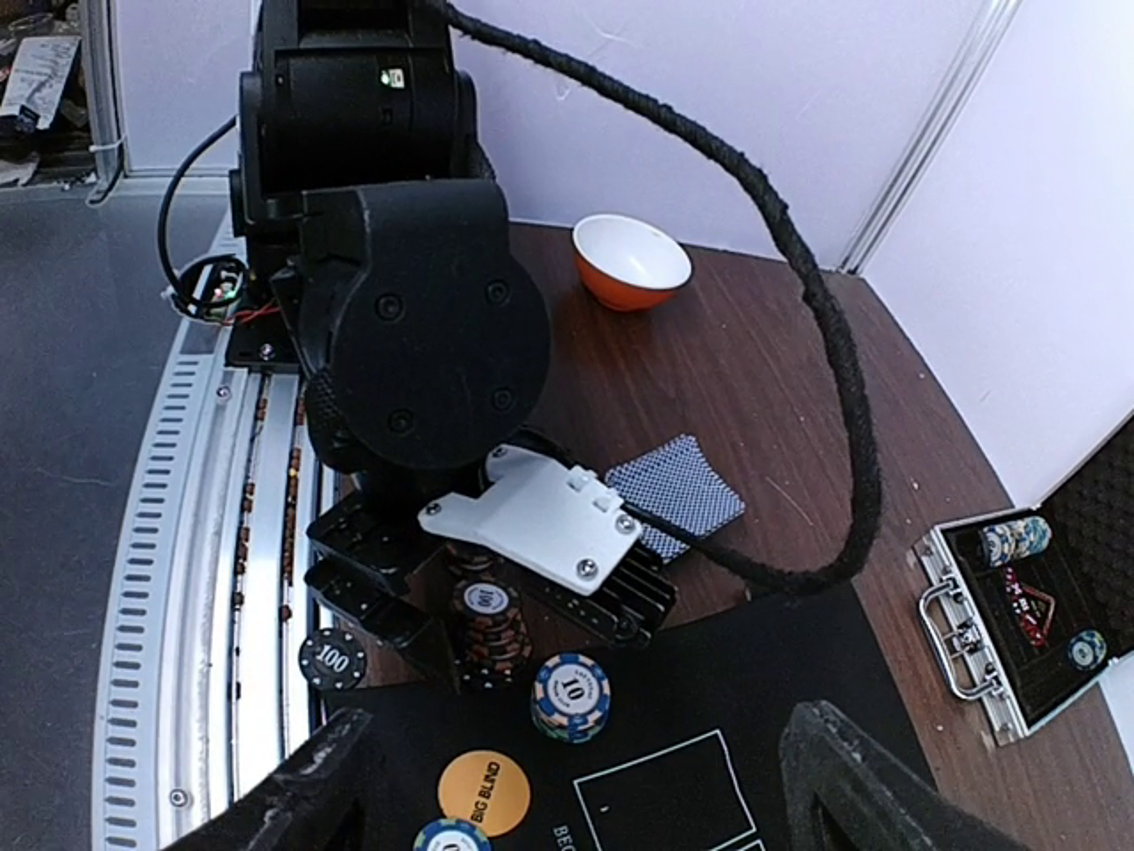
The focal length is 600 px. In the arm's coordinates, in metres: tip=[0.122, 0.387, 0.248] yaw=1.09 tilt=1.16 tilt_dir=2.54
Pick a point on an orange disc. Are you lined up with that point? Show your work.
Orange disc: at (482, 789)
Where the gripper would land if lowered straight down: (460, 823)
Offset right in the image ≈ 0.011 m
Offset up in the image ≈ 0.019 m
Image right, in the arm's axes = (cos(yaw), sin(yaw)) = (cos(1.09), sin(1.09)) = (0.462, 0.887)
Image up, in the arm's axes = (-sin(yaw), cos(yaw)) = (-0.887, 0.462)
Move = offset right × image right + offset up × image up = 0.011 × (0.462, 0.887) + 0.019 × (-0.887, 0.462) = (-0.012, 0.019) m
Target = tip + move = (0.122, 0.387) + (-0.012, 0.019) = (0.110, 0.406) m
Distance to move = √((-0.012)² + 0.019²) = 0.022 m
Lined up (within 0.02 m)? 0.022 ≥ 0.02, so no
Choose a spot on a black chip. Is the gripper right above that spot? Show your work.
Black chip: at (332, 656)
Where the gripper would land if lowered straight down: (460, 823)
Offset right in the image ≈ -0.077 m
Offset up in the image ≈ 0.084 m
Image right, in the arm's axes = (cos(yaw), sin(yaw)) = (cos(1.09), sin(1.09)) = (0.462, 0.887)
Image up, in the arm's axes = (-sin(yaw), cos(yaw)) = (-0.887, 0.462)
Move = offset right × image right + offset up × image up = -0.077 × (0.462, 0.887) + 0.084 × (-0.887, 0.462) = (-0.110, -0.029) m
Target = tip + move = (0.122, 0.387) + (-0.110, -0.029) = (0.012, 0.358) m
Distance to move = √((-0.110)² + (-0.029)²) = 0.114 m
Lined up (within 0.02 m)? 0.114 ≥ 0.02, so no
